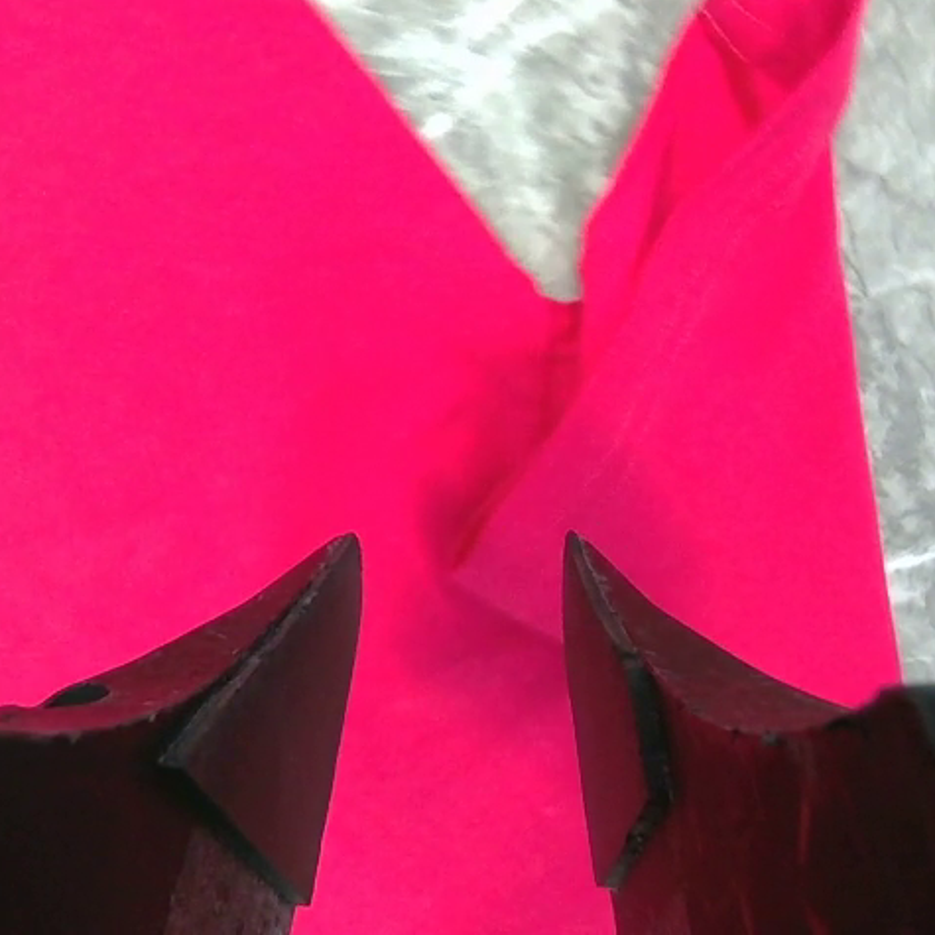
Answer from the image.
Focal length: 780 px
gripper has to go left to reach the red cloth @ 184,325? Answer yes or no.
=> Yes
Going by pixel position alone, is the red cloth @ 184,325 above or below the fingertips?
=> Above
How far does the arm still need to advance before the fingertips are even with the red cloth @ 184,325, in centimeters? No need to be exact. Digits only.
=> 4
